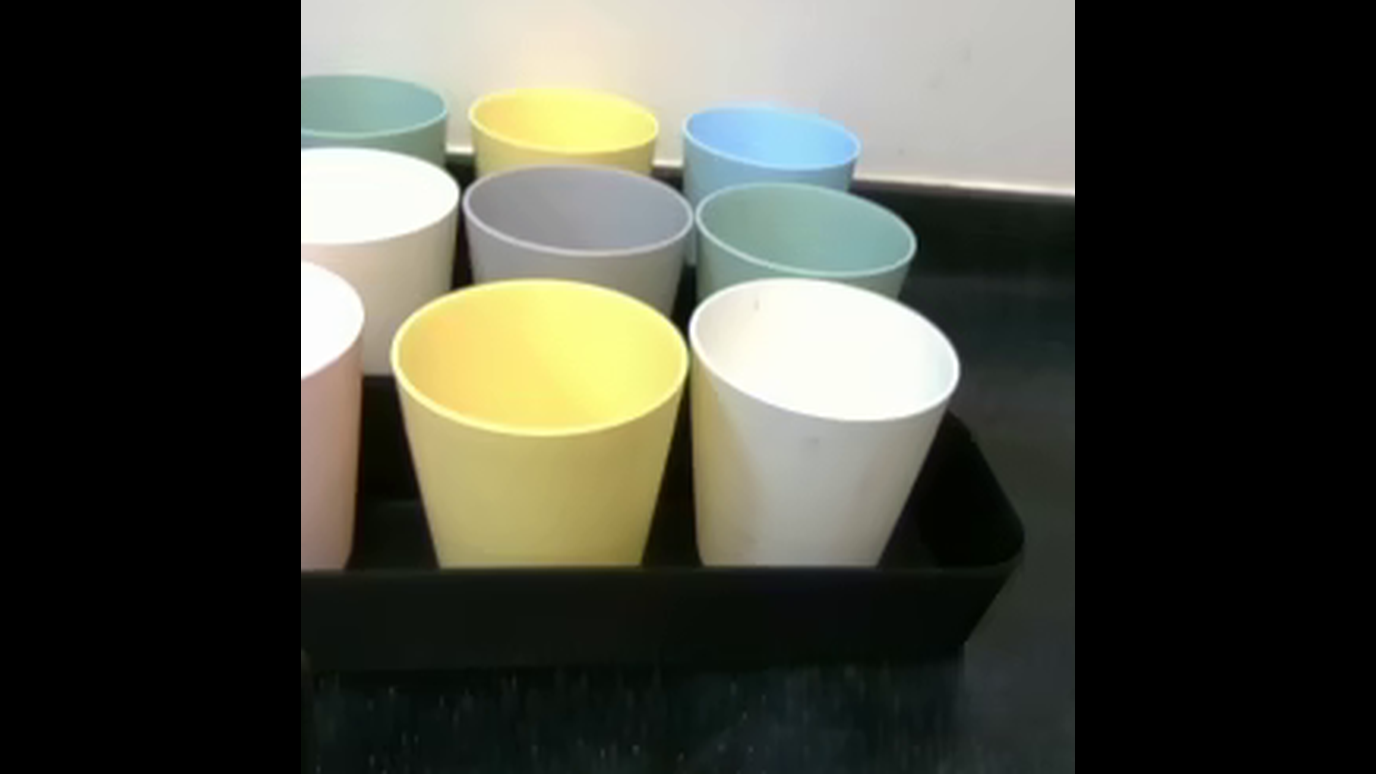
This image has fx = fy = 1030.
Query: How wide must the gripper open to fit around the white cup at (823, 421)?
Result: about 64 mm
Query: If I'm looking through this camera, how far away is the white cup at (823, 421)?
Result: about 251 mm
